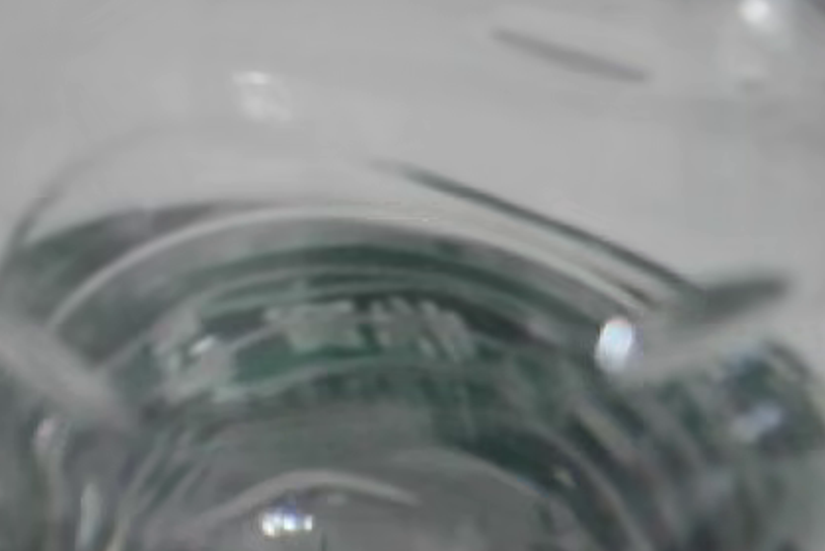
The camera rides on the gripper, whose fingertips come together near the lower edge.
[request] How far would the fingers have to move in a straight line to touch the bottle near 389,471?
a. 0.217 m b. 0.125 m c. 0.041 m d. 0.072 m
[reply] d
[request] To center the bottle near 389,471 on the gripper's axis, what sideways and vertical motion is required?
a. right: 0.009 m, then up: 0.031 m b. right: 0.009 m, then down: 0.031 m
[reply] b
